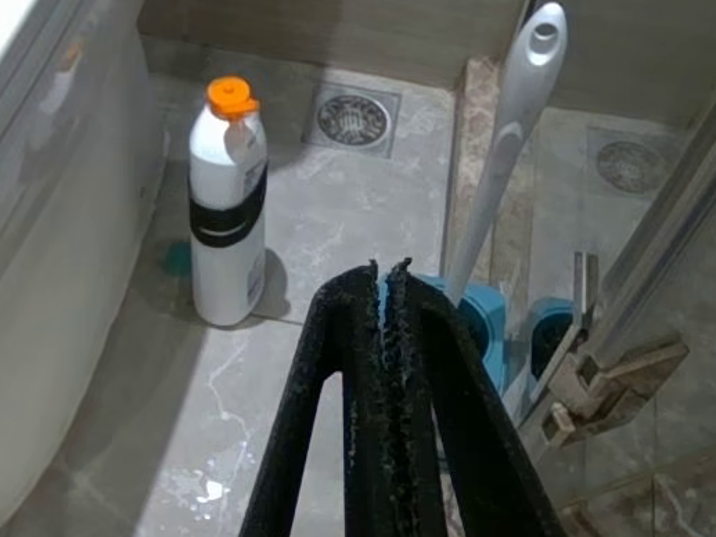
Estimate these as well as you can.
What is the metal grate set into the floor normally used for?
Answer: It lets water drain away while catching larger debris.
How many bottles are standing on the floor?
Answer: One bottle
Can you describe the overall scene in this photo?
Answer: The photo looks down at a grey tiled floor in what appears to be a bathroom, with a glass panel or reflective surface on the right. A white bottle stands on the left, and a long pale handle rises from a blue item near the middle. The black fingers of a gripper reach in from the bottom.
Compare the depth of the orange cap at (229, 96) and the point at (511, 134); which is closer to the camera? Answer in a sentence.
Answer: It looks like the point at (511, 134) is nearer.
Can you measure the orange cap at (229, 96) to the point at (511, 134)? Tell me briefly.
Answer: 21.0 centimetres
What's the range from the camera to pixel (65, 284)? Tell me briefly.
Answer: Roughly 67.0 centimetres.
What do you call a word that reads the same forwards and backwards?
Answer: A palindrome
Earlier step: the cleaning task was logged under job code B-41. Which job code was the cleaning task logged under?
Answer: The cleaning task was logged under job code B-41.
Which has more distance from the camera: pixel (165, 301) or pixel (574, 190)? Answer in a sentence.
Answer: Pixel (165, 301) is deeper.
